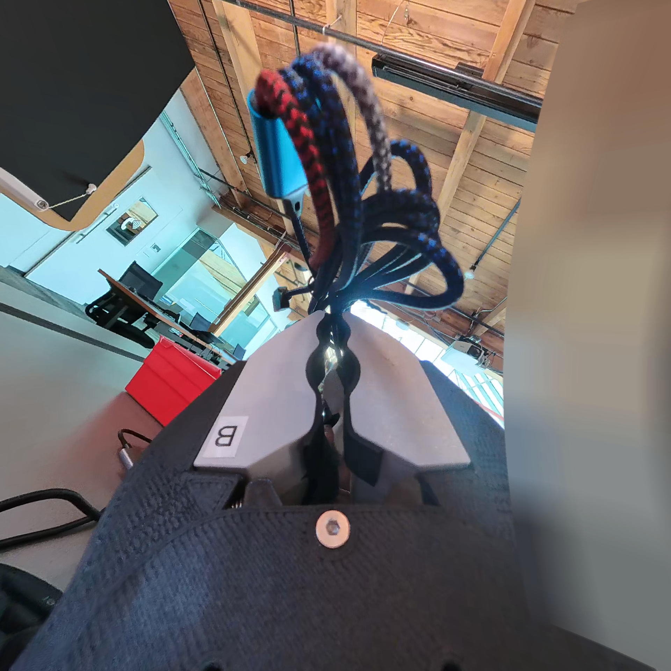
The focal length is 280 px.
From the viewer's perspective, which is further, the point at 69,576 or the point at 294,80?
the point at 69,576

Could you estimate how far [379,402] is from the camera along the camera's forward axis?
3.32 inches

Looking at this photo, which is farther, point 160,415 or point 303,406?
point 160,415

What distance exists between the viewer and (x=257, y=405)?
0.083m

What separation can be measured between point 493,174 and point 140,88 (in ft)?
9.499

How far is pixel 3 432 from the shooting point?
22.0 cm

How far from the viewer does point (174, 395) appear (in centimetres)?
44.3

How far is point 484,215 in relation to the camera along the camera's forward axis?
2936 mm

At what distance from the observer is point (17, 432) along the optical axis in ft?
0.755

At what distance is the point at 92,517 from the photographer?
0.194 m

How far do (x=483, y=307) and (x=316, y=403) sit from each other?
180.79 inches

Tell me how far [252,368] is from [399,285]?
4.368 metres

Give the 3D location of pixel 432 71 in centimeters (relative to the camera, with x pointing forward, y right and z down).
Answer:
(186.9, 64.4, -175.3)

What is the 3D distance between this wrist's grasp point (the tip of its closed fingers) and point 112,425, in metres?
0.344

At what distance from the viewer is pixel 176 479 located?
0.063m

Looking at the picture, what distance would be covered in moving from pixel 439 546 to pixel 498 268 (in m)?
3.942

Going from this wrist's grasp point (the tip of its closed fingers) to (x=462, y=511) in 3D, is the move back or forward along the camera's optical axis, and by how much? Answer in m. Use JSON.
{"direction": "back", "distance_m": 0.102}

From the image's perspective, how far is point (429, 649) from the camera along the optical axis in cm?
3.7

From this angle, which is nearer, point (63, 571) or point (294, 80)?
point (294, 80)

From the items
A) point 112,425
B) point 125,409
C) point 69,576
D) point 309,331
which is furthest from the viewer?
point 125,409

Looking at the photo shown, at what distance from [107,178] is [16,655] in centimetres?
62.3

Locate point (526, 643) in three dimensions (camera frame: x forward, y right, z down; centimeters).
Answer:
(3.7, 2.5, 4.1)

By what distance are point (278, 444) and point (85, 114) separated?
64.4 centimetres

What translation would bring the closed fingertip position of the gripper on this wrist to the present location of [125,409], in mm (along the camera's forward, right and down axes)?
(251, -301, 111)

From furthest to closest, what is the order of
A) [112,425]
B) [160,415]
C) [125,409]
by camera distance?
[160,415], [125,409], [112,425]

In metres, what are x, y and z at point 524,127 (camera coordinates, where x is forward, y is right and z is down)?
(1.784, 1.197, -1.317)

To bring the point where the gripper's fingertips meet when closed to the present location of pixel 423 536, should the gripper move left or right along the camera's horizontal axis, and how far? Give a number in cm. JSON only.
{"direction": "right", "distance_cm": 1.6}
